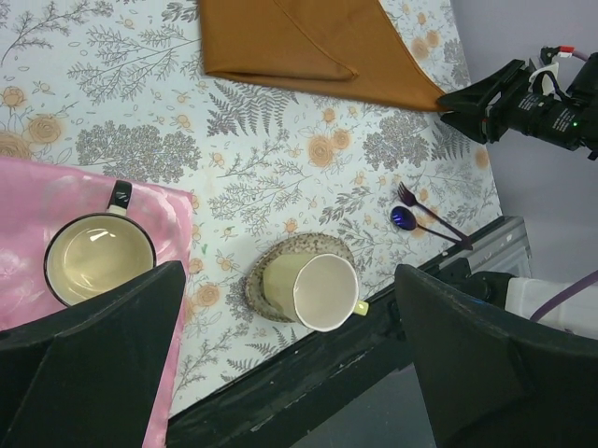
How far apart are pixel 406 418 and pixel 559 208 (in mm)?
480

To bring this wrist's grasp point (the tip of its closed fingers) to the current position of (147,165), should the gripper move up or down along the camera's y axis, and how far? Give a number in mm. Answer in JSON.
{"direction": "up", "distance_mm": 89}

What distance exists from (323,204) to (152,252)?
0.868 feet

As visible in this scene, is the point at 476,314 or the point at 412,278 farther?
the point at 412,278

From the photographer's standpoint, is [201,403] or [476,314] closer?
[476,314]

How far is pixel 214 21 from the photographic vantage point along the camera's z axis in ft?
1.482

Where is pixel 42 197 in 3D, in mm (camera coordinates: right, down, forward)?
(-243, -29, 353)

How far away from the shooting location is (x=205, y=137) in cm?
44.9

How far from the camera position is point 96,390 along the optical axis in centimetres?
8.5

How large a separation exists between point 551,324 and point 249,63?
498 millimetres

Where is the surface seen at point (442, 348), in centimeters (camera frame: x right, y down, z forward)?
(4.3, 3.5, 10.4)

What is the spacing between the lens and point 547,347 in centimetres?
6.6

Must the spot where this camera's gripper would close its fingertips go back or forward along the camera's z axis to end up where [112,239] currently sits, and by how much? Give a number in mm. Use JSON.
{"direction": "forward", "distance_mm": 182}

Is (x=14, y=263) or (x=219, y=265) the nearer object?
(x=14, y=263)

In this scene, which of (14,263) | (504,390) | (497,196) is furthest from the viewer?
(497,196)

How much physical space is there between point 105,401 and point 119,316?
2.0 centimetres

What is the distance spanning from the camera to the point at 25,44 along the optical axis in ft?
1.193

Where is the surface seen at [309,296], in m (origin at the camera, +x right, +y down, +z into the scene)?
(0.020, 0.075, 0.398)

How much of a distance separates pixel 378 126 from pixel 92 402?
0.564 m

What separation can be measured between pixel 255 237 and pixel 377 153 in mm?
243

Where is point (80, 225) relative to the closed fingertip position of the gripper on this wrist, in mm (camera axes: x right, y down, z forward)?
(-180, -20, 163)

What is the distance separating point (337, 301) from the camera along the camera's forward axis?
1.335 feet

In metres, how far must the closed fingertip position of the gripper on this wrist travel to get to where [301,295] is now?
0.252

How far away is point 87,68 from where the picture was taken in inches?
15.32

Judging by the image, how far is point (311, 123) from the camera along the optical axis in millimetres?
520

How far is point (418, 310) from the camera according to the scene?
0.408 feet

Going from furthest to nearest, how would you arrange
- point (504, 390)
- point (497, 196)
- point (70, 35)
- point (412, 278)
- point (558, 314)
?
point (497, 196)
point (558, 314)
point (70, 35)
point (412, 278)
point (504, 390)
